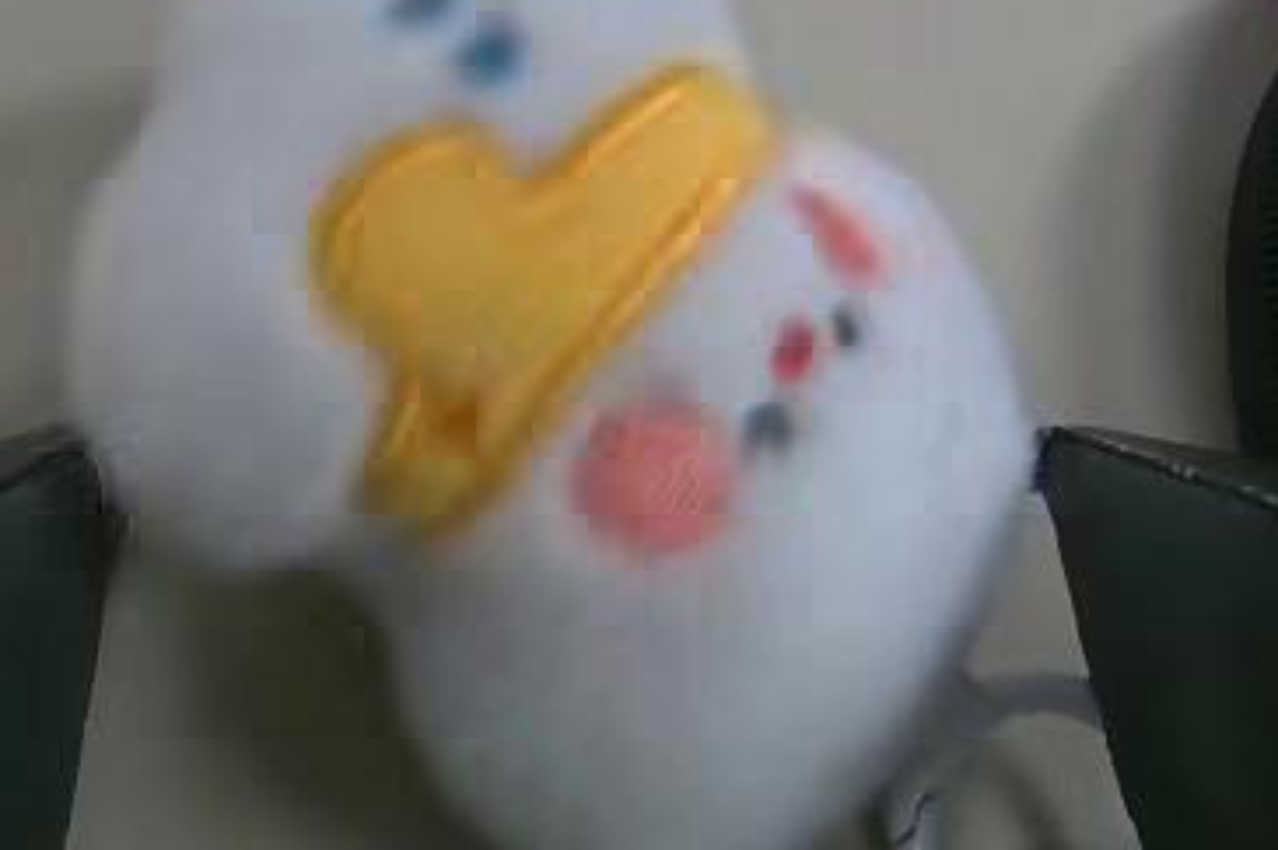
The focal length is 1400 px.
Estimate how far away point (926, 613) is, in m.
0.089
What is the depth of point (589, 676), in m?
0.083
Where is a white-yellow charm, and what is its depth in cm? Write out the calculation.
Pixel: (565, 438)
Edge pixels: (168, 21), (930, 692)
Span in the image = sqrt((930 - 168)^2 + (692 - 21)^2) = 1015 px
Physical span: about 6.7 cm
Depth = focal length * physical span / span in the image = 1400 * 6.7 / 1015 = 9.2 cm
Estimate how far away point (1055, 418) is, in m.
0.128
